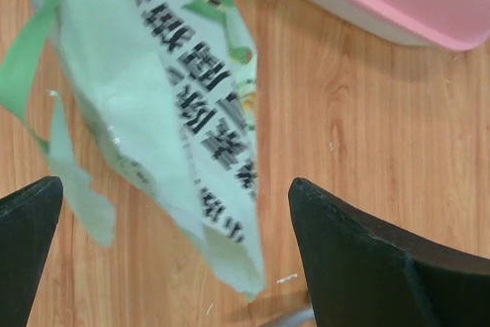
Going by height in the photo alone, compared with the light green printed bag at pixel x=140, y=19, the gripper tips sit lower.
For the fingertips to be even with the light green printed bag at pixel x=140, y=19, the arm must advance 2.1 inches.
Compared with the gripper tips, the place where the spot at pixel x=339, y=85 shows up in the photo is higher.
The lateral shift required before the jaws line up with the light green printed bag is 0.6 inches left.
